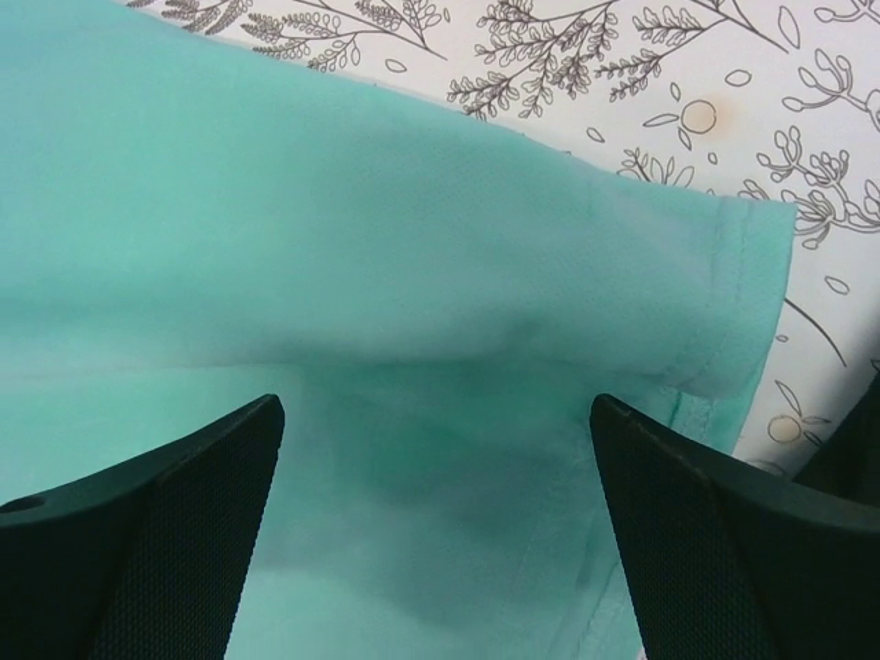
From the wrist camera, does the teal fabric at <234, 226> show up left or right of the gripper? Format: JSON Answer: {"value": "left"}
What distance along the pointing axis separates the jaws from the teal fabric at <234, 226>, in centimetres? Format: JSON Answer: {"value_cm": 4.7}
